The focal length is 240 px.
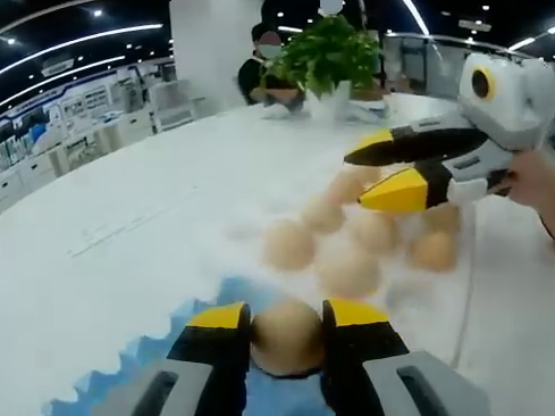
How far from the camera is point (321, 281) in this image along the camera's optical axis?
0.155 metres

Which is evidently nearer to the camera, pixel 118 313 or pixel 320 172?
pixel 118 313

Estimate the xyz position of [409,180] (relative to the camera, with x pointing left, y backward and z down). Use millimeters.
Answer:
(-89, -144, -17)

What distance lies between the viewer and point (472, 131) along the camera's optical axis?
0.476ft

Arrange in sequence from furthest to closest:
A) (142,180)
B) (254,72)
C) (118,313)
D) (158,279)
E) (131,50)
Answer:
(131,50) > (254,72) > (142,180) > (158,279) > (118,313)

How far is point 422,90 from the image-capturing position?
4573 mm

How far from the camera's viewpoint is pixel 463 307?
0.115 metres

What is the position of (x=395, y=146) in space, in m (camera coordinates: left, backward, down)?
(-0.100, -0.181, -0.051)

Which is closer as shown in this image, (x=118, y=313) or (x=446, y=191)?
(x=446, y=191)

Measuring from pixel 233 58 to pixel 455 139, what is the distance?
11.310ft

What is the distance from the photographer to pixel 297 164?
42.8cm

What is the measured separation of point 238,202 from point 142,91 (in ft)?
10.931

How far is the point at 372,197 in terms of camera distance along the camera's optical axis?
6.16 inches

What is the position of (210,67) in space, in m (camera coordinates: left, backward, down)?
(0.929, -2.791, -1.897)

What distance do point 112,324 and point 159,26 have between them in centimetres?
536.1

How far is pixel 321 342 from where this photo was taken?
3.86 inches

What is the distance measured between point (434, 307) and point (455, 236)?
0.084m

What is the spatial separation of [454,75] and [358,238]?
6.434 metres

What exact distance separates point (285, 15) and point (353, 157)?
4.960 metres

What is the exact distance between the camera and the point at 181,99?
8.109 ft

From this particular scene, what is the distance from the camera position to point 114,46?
3.456 metres

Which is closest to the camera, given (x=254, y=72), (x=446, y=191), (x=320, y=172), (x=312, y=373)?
(x=312, y=373)

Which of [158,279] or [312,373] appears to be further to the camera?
[158,279]
